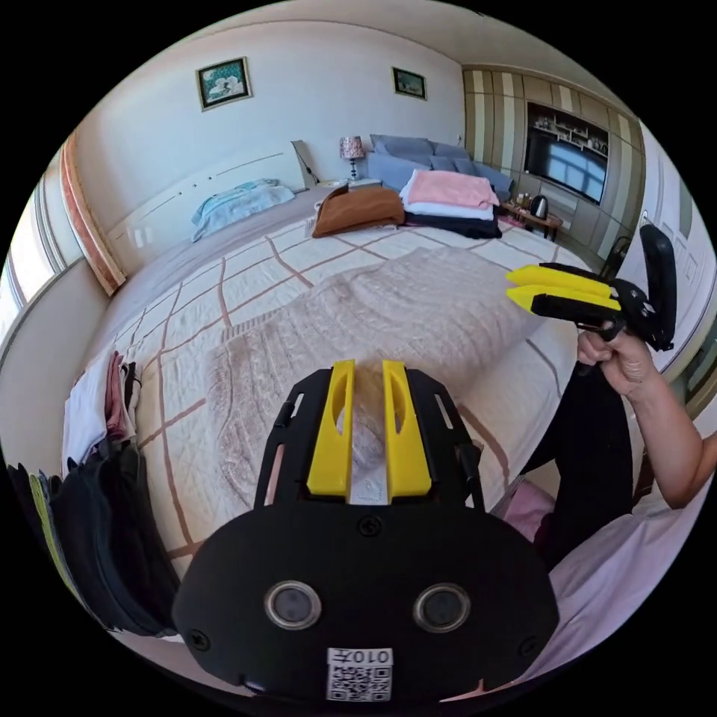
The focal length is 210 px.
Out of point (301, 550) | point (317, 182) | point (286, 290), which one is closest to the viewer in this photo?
point (301, 550)

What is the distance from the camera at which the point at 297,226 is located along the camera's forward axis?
2.515 ft

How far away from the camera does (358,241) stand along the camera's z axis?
572mm

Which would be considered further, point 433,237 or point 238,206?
point 238,206

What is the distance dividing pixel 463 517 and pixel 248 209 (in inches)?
74.32

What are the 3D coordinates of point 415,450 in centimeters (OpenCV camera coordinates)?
(2.0, 3.2, 7.4)

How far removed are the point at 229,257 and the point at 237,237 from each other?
0.304m

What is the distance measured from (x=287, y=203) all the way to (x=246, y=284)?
1213mm

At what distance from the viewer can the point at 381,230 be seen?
61.8 centimetres

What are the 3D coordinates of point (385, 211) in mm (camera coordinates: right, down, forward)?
(76, -507, 579)

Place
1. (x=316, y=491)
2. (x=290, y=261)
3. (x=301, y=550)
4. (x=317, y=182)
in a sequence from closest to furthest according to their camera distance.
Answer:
(x=301, y=550)
(x=316, y=491)
(x=290, y=261)
(x=317, y=182)

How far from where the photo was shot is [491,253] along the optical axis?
50.3 cm

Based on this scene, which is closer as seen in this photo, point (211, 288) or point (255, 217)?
point (211, 288)

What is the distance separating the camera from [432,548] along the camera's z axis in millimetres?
40

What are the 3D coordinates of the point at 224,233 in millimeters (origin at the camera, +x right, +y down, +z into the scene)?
(-859, -828, 986)

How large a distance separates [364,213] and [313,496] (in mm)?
750

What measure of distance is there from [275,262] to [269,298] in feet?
0.701

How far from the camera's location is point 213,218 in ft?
3.573

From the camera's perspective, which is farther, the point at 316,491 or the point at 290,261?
the point at 290,261

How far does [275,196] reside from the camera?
125.3cm

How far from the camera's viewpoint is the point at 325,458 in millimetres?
72

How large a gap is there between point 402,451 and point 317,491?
0.112 feet

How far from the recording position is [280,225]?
823mm
